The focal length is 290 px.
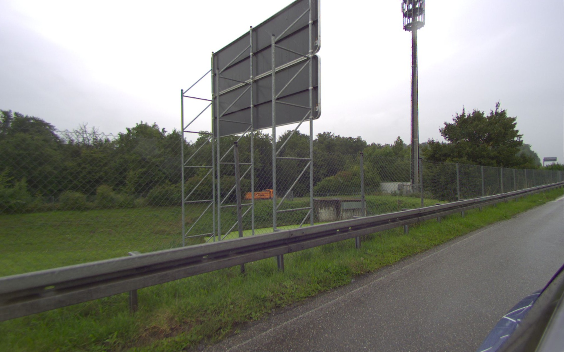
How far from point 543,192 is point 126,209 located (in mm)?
40660

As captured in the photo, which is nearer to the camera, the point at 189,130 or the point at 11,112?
the point at 189,130

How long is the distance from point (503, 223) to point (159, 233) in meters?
34.2

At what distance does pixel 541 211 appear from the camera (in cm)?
1108

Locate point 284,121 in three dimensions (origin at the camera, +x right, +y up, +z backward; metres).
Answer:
(0.14, 1.15, -6.78)

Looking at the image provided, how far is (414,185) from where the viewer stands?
64934mm

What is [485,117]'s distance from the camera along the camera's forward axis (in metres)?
23.8

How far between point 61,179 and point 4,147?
8.36 meters

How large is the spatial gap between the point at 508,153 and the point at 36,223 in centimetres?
4363

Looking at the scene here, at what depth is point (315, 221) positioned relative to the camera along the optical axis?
1843 inches

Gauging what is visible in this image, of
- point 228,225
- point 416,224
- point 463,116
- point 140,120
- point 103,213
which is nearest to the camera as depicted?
point 416,224

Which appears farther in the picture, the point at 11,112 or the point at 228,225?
the point at 11,112

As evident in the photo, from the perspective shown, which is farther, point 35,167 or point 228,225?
point 35,167

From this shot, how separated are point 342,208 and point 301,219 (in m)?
7.01

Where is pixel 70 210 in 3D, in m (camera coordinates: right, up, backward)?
(-24.13, -4.21, -33.80)

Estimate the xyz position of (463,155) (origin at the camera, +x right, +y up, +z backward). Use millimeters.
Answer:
(14982, 1300, -23506)

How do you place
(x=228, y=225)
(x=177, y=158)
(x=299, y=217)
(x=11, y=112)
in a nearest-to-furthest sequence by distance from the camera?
1. (x=228, y=225)
2. (x=299, y=217)
3. (x=177, y=158)
4. (x=11, y=112)

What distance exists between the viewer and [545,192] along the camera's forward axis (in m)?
17.9

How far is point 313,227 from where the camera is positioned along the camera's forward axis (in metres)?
41.9

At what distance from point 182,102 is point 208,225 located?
3245 cm

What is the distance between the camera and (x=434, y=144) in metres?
24.3

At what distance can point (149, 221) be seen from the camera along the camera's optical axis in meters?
36.2

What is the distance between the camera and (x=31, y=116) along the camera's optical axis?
57.3m
